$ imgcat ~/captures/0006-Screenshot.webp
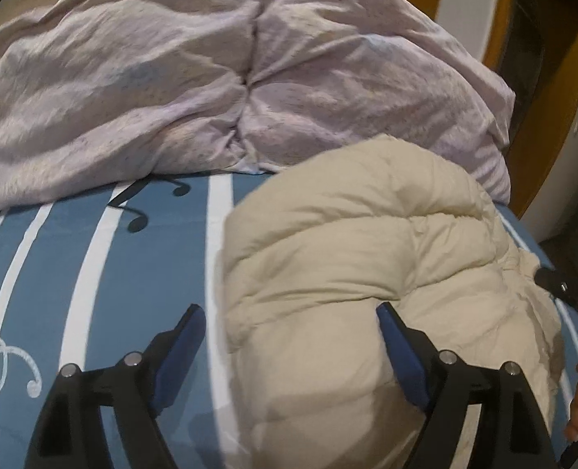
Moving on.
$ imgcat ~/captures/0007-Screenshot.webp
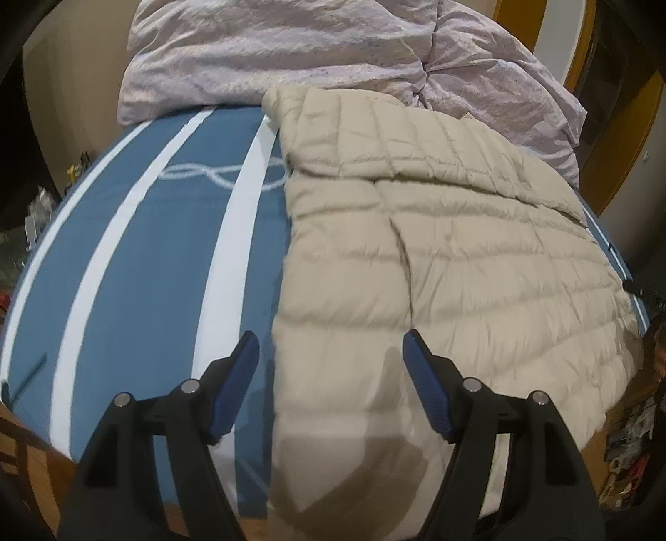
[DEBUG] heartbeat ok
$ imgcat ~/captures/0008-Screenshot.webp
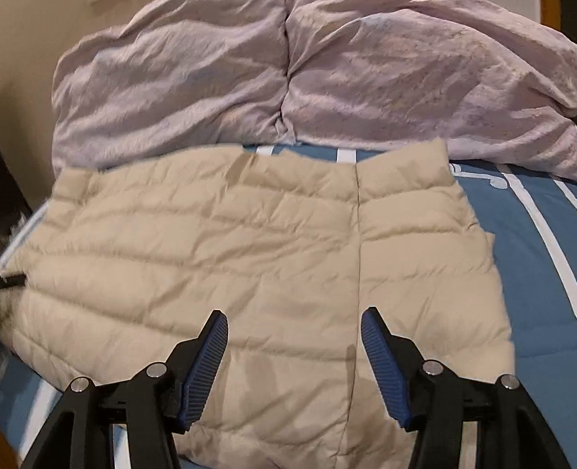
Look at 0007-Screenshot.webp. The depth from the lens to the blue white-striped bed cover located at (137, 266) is 15.9 centimeters.
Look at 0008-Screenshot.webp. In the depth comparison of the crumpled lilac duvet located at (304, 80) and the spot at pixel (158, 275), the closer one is the spot at pixel (158, 275).
